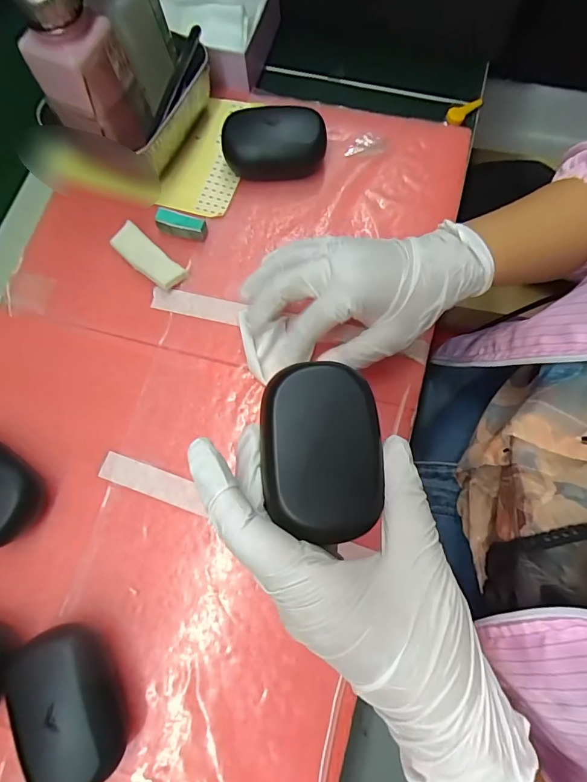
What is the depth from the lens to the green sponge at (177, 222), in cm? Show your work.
Opposite edges: (154, 218), (207, 233)
Physical size across the line of sight ≈ 4.5 cm
Apparent size = √((207 − 154)² + (233 − 218)²) = 55 px
Focal length ≈ 420 px
Depth = focal length × physical size ÷ apparent size = 420 × 4.5 ÷ 55 = 34.4 cm
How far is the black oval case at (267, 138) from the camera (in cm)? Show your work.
Opposite edges: (221, 143), (327, 143)
Physical size across the line of sight ≈ 8.9 cm
Apparent size = 327 − 221 = 106 px
Depth = focal length × physical size ÷ apparent size = 420 × 8.9 ÷ 106 = 35.3 cm
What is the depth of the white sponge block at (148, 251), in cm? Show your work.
Opposite edges: (117, 231), (177, 285)
Physical size across the line of sight ≈ 6.6 cm
Apparent size = √((177 − 117)² + (285 − 231)²) = 81 px
Depth = focal length × physical size ÷ apparent size = 420 × 6.6 ÷ 81 = 34.2 cm
